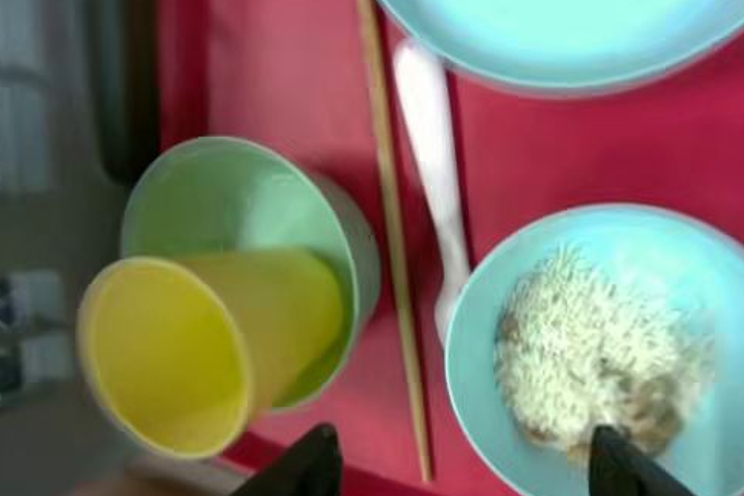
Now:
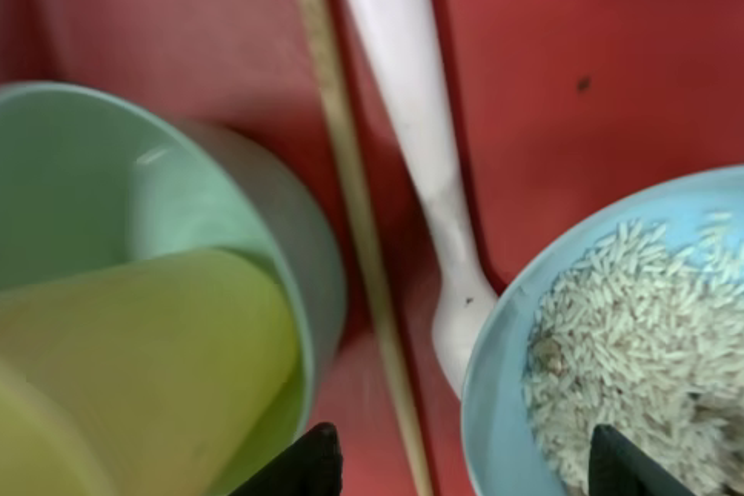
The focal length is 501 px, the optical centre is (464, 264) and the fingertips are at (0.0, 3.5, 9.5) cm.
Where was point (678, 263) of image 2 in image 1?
[596, 271]
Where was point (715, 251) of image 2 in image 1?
[620, 265]
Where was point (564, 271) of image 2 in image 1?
[523, 272]
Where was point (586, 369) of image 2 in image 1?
[533, 338]
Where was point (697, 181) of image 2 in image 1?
[607, 215]
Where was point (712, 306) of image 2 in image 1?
[617, 301]
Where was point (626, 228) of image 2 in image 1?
[564, 246]
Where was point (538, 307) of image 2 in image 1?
[505, 296]
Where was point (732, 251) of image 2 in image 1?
[631, 266]
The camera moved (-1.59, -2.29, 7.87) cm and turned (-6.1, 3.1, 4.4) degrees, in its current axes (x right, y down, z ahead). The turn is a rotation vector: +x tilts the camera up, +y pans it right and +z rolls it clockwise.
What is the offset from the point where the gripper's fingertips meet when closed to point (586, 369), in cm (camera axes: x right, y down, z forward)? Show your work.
Match in image 1: (533, 338)
Lens distortion: small
With the camera's turn undone = (533, 338) rotated by (6.1, -3.1, -4.4) degrees = (508, 280)
Parallax in y = 280 - 369 = -89 px
Pixels from centre = 280 - 264 = 16 px
Depth = (focal length * move down - pixels from centre * move ahead) / parallax = (501 * (-2.29) - 16 * 7.87) / (-89) = (-1147.29 - 125.92) / (-89) = -1273.21 / (-89) = 14.3 cm
Right of the camera = (x - centre x) * depth / focal length = (586 - 464) * 14.3 / 501 = 3.5 cm
Down from the camera = (y - centre y) * depth / focal length = (369 - 264) * 14.3 / 501 = 3.0 cm
From the fingertips = (right, down, depth) - fingertips = (3.5, 3.0, 14.3) - (0.0, 3.5, 9.5) = (3.5, -0.5, 4.8) cm
If I closed now, would that point be between the fingertips? no
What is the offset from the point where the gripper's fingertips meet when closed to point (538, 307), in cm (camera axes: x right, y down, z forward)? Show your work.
Match in image 1: (505, 296)
Lens distortion: small
With the camera's turn undone = (505, 296) rotated by (6.1, -3.1, -4.4) degrees = (478, 240)
Parallax in y = 240 - 307 = -67 px
Pixels from centre = 240 - 264 = -24 px
Depth = (focal length * move down - pixels from centre * move ahead) / parallax = (501 * (-2.29) - (-24) * 7.87) / (-67) = (-1147.29 - (-188.88)) / (-67) = -958.41 / (-67) = 14.3 cm
Right of the camera = (x - centre x) * depth / focal length = (538 - 464) * 14.3 / 501 = 2.1 cm
Down from the camera = (y - centre y) * depth / focal length = (307 - 264) * 14.3 / 501 = 1.2 cm
From the fingertips = (right, down, depth) - fingertips = (2.1, 1.2, 14.3) - (0.0, 3.5, 9.5) = (2.1, -2.3, 4.8) cm
If I closed now, would that point be between the fingertips? no
